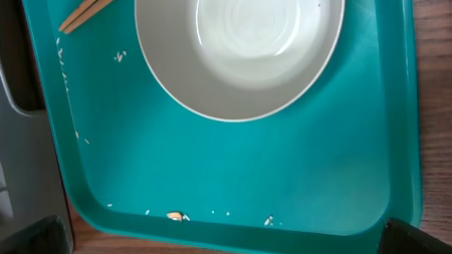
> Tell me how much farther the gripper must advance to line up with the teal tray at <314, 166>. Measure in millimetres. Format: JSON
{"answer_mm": 111}
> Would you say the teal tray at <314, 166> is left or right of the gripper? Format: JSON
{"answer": "right"}
